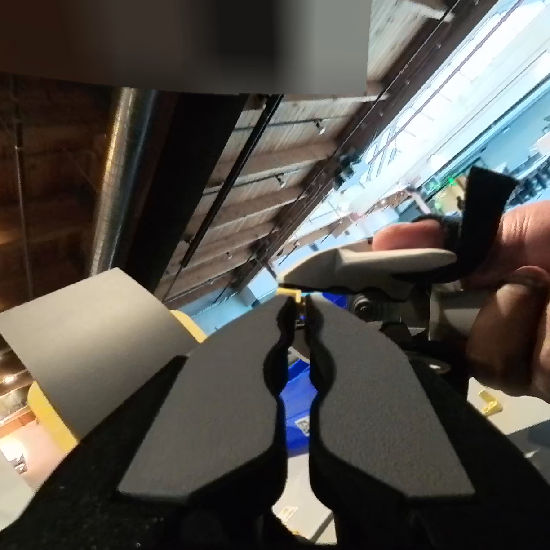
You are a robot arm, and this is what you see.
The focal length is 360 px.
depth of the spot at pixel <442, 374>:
0.147 meters.
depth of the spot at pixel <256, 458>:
0.065 meters.
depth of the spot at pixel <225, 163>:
5.302 meters.
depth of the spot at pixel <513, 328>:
0.140 meters.
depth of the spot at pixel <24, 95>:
2.812 meters.
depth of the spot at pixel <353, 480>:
0.060 meters.
